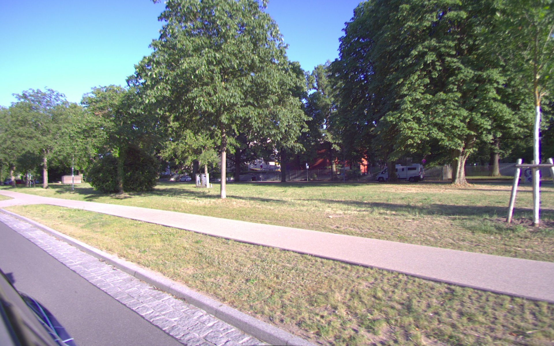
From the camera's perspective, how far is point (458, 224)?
20.3 feet

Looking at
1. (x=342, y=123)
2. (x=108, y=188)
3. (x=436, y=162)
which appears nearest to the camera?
(x=108, y=188)

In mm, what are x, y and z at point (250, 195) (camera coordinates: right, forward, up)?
(-1279, 16757, -1334)

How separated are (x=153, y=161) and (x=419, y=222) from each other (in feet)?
65.3

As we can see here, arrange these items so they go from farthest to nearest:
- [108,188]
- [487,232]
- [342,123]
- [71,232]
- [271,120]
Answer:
[342,123] > [108,188] > [271,120] > [71,232] > [487,232]

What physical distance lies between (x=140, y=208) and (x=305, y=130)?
25.3 feet

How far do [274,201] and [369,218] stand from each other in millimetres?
6022

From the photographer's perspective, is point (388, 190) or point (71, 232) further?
point (388, 190)

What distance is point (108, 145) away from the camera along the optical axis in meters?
16.6

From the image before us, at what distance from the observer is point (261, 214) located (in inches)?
350

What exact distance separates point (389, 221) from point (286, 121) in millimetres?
5548

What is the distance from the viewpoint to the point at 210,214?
9593 mm

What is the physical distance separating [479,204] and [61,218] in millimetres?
14748

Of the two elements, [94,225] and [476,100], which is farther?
[476,100]

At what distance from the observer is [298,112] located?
11673mm

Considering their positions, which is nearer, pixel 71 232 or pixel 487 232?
pixel 487 232

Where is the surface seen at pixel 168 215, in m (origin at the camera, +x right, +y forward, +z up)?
(-3.49, 9.67, -1.43)

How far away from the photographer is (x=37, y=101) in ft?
104

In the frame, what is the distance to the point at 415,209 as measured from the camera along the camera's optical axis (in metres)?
9.64

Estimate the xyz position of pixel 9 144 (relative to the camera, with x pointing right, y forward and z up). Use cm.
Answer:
(-2645, 2891, 265)

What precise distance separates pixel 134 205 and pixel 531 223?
1406 centimetres

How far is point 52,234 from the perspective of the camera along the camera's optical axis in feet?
24.9

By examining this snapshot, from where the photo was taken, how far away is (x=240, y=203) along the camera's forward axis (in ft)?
38.4
